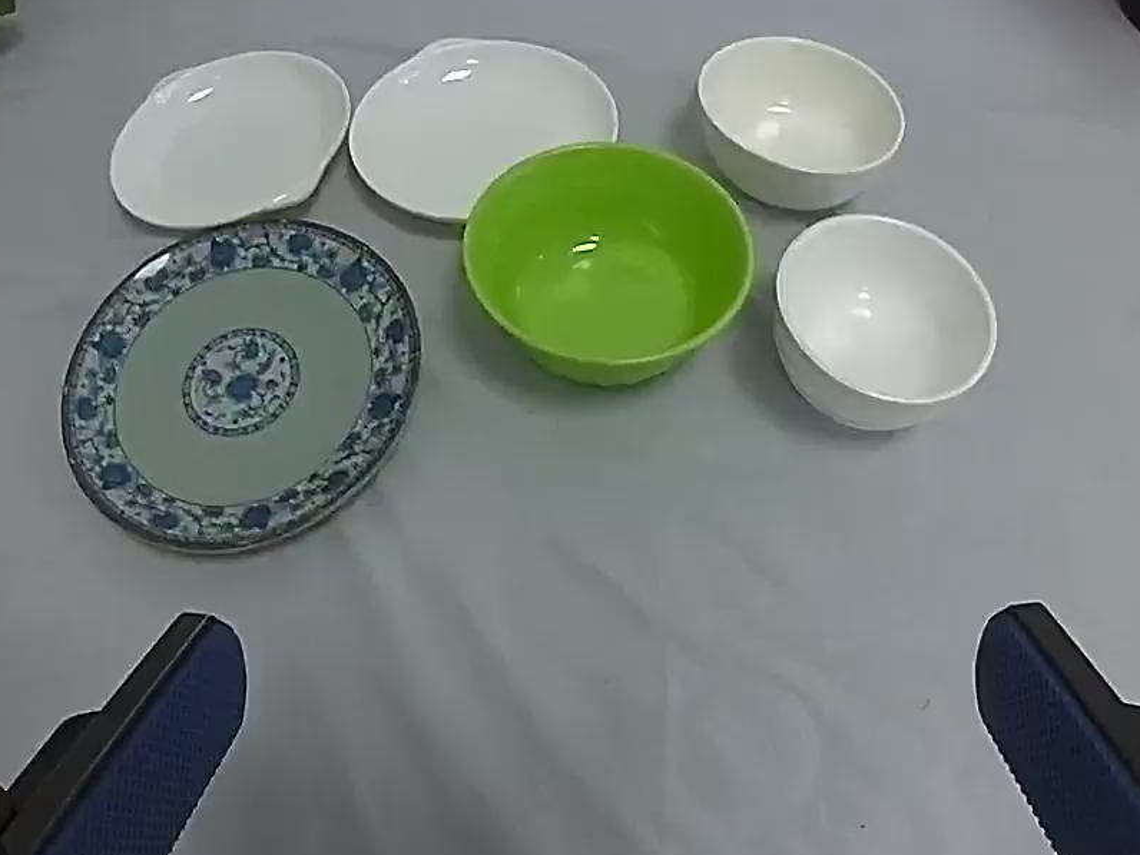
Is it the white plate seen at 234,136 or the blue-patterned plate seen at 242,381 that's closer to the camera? The blue-patterned plate
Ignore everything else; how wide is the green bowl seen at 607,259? 12.1 centimetres
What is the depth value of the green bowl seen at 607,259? 43.9 centimetres
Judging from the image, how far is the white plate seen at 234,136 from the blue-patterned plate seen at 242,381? 17.7 centimetres
